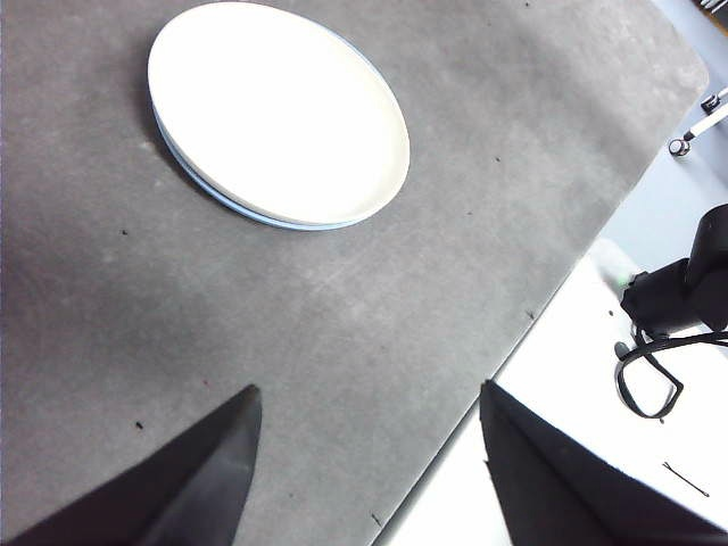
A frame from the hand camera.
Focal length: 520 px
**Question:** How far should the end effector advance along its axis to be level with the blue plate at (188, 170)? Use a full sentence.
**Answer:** Moving straight along its axis, the tool tip reaches the level of the blue plate at (188, 170) after 254 mm.

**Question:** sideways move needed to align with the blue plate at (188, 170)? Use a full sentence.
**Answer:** Taken left-right from the claw, the blue plate at (188, 170) is located 128 mm to the left.

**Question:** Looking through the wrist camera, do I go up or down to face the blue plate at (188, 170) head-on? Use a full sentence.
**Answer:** To be aimed dead at the blue plate at (188, 170), I should move in my camera view up.

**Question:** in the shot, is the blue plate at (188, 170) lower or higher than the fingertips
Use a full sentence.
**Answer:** The blue plate at (188, 170) is higher in the shot.

